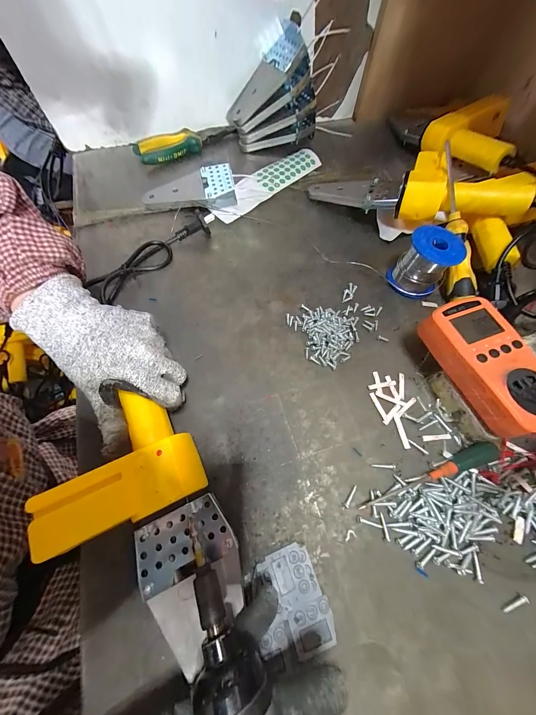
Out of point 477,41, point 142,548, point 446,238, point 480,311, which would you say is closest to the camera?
point 142,548

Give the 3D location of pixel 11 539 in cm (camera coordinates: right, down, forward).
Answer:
(-21.1, 14.9, 21.1)

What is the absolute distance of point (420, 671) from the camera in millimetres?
191

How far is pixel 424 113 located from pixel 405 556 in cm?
70.2

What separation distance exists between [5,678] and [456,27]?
1044mm

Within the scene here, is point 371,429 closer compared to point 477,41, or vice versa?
point 371,429

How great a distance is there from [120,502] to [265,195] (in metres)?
0.435

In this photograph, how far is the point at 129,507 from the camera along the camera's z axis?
18.6cm

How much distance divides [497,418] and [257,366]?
0.225 m

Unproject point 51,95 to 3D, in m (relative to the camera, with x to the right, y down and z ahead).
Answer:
(-0.324, -0.392, 0.385)

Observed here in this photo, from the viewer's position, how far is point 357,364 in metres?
0.293

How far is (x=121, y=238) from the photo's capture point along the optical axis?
364 millimetres

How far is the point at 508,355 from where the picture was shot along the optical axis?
22.9cm

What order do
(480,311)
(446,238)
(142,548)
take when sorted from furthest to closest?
(446,238), (480,311), (142,548)

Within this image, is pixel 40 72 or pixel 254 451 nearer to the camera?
pixel 254 451

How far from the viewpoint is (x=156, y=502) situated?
0.618 ft

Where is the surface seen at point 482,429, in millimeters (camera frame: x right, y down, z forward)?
(201, 68, 240)

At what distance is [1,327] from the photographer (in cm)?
62.3

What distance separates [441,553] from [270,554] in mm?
146

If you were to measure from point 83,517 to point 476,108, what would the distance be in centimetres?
70.4

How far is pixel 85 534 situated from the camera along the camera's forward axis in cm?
17.7

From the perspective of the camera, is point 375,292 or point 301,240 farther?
point 301,240

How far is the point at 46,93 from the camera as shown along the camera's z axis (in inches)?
15.07
